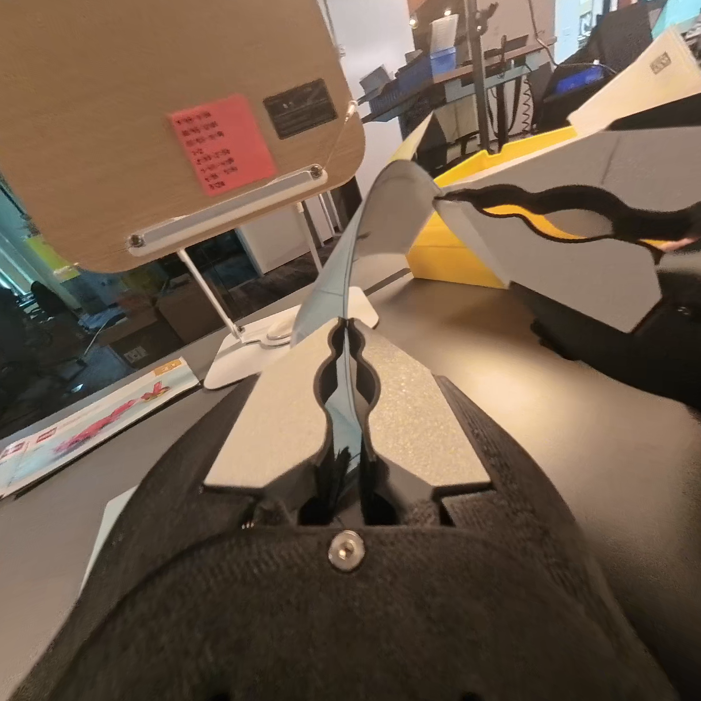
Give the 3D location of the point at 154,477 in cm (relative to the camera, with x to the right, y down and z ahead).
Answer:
(-4.4, 2.8, 6.5)

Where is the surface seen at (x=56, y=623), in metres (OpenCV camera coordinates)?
(-0.170, 0.158, 0.170)

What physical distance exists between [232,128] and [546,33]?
750.3 cm

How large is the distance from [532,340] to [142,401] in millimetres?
431

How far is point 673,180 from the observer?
0.291ft

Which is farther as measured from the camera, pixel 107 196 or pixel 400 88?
pixel 400 88

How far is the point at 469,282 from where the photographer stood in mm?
349

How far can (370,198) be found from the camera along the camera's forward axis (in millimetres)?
145

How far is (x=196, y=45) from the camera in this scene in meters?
0.282

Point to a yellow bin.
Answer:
(455, 246)

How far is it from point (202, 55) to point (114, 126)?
109 millimetres

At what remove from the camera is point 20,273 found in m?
4.578

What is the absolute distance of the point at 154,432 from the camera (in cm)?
30.7

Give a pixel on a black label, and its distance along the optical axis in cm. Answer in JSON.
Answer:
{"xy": [299, 108], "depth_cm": 31.1}

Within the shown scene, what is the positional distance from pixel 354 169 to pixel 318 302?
24.6 cm

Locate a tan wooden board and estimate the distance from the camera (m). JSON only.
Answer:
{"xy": [159, 114], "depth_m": 0.284}

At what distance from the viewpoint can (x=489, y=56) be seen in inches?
71.86

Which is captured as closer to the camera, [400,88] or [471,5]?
[471,5]

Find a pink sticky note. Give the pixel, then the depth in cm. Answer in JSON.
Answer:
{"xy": [222, 146], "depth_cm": 30.0}

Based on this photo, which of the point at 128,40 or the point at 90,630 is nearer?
the point at 90,630

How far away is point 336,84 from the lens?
31.6 centimetres
